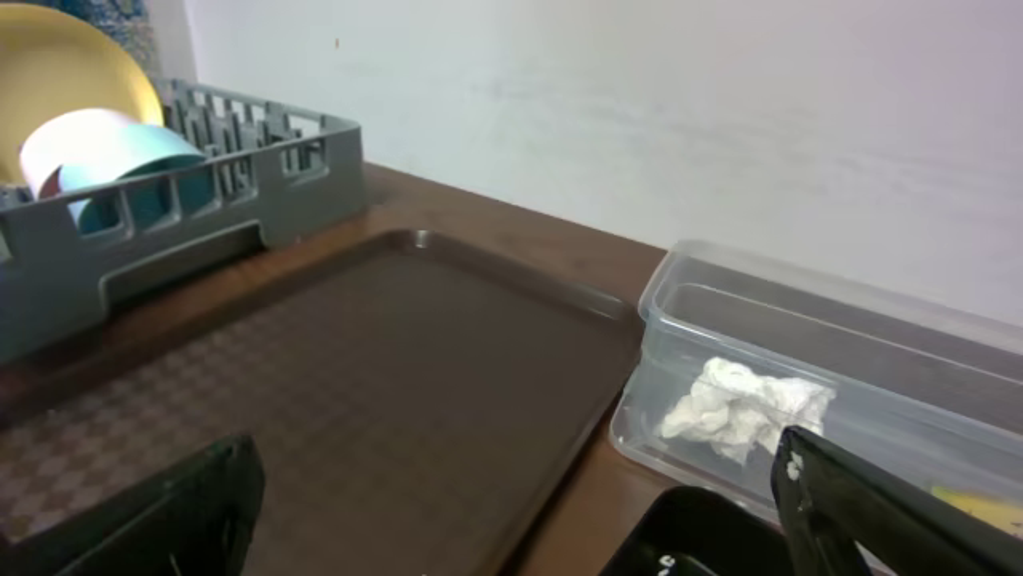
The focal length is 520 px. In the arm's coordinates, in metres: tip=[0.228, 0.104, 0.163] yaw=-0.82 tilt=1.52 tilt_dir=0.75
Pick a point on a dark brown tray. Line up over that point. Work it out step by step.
Dark brown tray: pixel (417, 370)
Where the gripper would land: below the image
Gap right in the image ≈ -0.055 m
Gap up in the image ≈ 0.240 m
Image right, in the arm's axes = (cos(yaw), sin(yaw)) = (cos(-0.82), sin(-0.82)) = (0.682, -0.731)
Image up, in the arm's axes = (-sin(yaw), cos(yaw)) = (0.731, 0.682)
Move = gap right · image right + gap up · image up = -0.055 · (0.682, -0.731) + 0.240 · (0.731, 0.682) = (0.138, 0.204) m
Target = tip + move = (0.228, 0.104) + (0.138, 0.204) = (0.366, 0.308) m
Length of the move = √(0.138² + 0.204²) = 0.246 m
Already lined up (within 0.02 m)? 0.246 ≥ 0.02, so no
